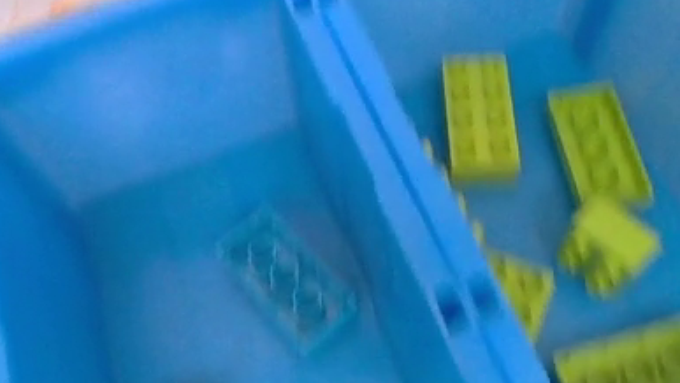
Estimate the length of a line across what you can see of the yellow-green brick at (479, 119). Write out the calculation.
Actual span ≈ 3.2 cm
Edges: (446, 122), (514, 116)
Span in pixels = √((514 - 446)² + (122 - 116)²) = 68 px
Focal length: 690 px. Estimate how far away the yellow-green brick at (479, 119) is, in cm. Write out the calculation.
Depth = focal length × actual span / span in pixels = 690 × 3.2 / 68 = 32.5 cm
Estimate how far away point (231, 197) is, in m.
0.359
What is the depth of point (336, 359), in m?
0.315
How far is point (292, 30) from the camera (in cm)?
27.7
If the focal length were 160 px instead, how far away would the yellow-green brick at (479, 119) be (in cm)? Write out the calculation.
Depth = focal length × actual span / span in pixels = 160 × 3.2 / 68 = 7.5 cm
